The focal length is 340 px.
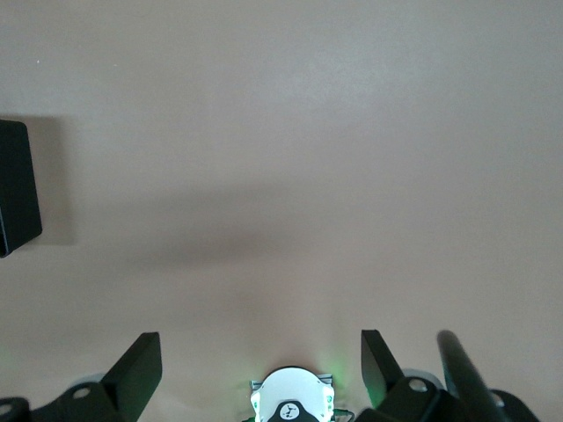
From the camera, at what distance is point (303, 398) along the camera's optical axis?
697 millimetres

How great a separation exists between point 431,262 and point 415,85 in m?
0.35

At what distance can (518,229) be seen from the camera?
67.7 cm

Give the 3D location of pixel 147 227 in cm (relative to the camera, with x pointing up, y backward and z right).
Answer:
(-3.0, -68.6, -27.5)

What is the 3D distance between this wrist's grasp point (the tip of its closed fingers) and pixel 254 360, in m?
0.66

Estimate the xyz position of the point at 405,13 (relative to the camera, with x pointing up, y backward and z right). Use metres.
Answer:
(0.343, -0.582, 0.211)

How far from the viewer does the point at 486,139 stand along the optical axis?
2.078 feet

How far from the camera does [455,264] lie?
2.287 feet

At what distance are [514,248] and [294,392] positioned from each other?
0.54 meters

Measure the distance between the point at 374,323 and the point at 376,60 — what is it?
52.8cm

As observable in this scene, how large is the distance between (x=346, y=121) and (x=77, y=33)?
0.50m

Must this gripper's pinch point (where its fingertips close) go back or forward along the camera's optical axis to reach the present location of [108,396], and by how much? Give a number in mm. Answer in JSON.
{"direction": "back", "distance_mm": 57}

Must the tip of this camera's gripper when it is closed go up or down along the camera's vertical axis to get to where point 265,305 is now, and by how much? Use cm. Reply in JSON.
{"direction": "down", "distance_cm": 13.9}

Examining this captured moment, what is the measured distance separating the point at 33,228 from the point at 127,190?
7.41 inches

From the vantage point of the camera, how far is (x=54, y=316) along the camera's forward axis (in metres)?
0.74

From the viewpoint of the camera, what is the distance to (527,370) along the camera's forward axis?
0.76 metres

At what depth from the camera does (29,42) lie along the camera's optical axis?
601 mm

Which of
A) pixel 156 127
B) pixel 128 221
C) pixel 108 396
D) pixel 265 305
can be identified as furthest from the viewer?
pixel 265 305

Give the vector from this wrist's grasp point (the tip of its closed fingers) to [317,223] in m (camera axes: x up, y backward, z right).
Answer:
(0.037, -0.516, 0.077)

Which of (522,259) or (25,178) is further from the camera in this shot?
(522,259)

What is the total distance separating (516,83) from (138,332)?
2.967ft

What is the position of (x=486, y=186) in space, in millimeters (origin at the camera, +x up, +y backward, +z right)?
(50, -656, 394)

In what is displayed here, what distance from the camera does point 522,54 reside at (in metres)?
0.60

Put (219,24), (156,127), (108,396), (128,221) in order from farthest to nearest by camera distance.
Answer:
(128,221) → (156,127) → (219,24) → (108,396)

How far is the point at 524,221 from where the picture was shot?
672mm

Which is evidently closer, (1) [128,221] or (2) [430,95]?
(2) [430,95]

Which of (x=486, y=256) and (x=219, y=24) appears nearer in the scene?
(x=219, y=24)
